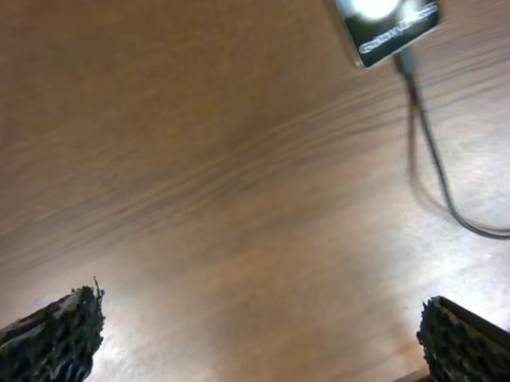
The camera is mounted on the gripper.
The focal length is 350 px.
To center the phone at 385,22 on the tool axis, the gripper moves 8 centimetres right and 7 centimetres up.
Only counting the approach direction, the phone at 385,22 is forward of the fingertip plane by 20 centimetres.
